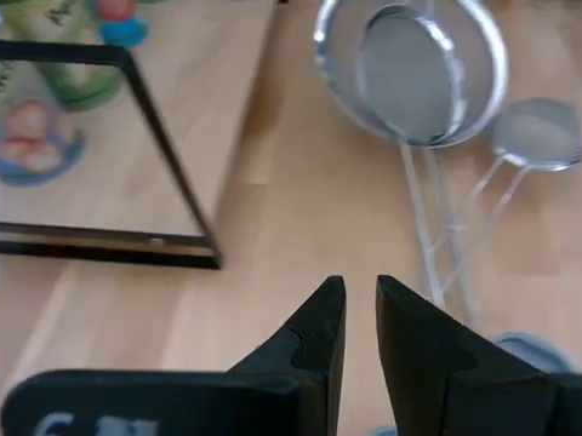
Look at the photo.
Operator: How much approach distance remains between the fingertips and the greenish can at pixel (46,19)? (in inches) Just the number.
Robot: 8.1
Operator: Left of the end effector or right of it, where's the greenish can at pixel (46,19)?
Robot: left
